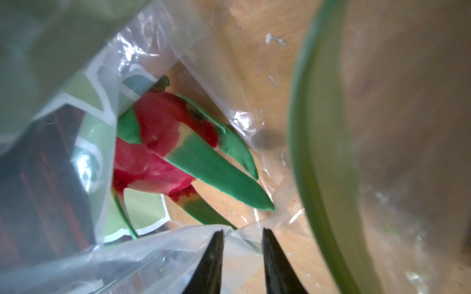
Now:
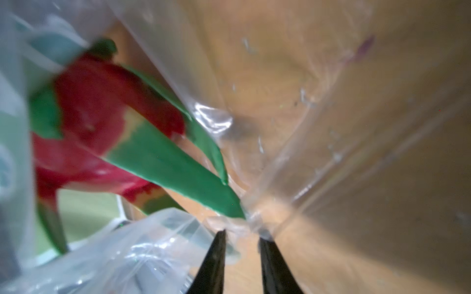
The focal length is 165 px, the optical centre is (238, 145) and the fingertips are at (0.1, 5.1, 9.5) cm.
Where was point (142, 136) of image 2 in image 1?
[191, 143]
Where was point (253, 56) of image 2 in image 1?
[277, 87]
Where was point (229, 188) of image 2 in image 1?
[259, 186]
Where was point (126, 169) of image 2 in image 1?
[180, 167]
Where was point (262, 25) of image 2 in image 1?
[284, 66]
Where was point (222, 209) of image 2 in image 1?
[251, 205]
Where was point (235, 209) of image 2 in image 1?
[264, 203]
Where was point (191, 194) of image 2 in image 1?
[227, 190]
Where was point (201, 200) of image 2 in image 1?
[235, 195]
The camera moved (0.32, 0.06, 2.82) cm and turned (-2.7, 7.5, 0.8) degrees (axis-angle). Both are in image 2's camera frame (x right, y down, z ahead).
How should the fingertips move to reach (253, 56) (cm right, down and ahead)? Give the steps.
Match in image 1: (277, 87)
Lens distortion: small
Corrected for the turn = (277, 87) rotated by (2.7, -7.5, -0.8) degrees = (254, 79)
Parallax in y = 79 - 56 = 23 px
Pixels from centre = 79 - 145 = -66 px
Depth = (focal length × move down - pixels from centre × move ahead) / parallax = (165 × 0.06 - (-66) × 2.82) / 23 = (9.9 - (-186.12)) / 23 = 196.02 / 23 = 8.5 cm
Right of the camera ≈ 0.8 cm
Down from the camera ≈ -4.3 cm
From the fingertips = (right, down, depth) - fingertips = (0.8, -4.3, 8.5) - (0.1, 5.1, 9.5) = (0.7, -9.4, -1.0) cm
Would the fingertips close on that exact spot? no
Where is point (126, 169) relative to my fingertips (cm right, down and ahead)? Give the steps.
Match in image 1: (180, 167)
Lens distortion: small
Corrected for the turn = (180, 167) rotated by (2.7, -7.5, -0.8) degrees = (155, 161)
Parallax in x = 155 - 126 = 29 px
Pixels from centre = 155 - 238 = -83 px
Depth = (focal length × move right - pixels from centre × move ahead) / parallax = (165 × 0.32 - (-83) × 2.82) / 29 = (52.8 - (-234.06)) / 29 = 286.86 / 29 = 9.9 cm
Right of the camera = (x - centre x) × depth / focal length = (126 - 238) × 9.9 / 165 = -6.7 cm
Down from the camera = (y - centre y) × depth / focal length = (169 - 145) × 9.9 / 165 = 1.4 cm
From the fingertips = (right, down, depth) - fingertips = (-6.7, 1.4, 9.9) - (0.1, 5.1, 9.5) = (-6.8, -3.7, 0.4) cm
Would the fingertips close on that exact spot? no
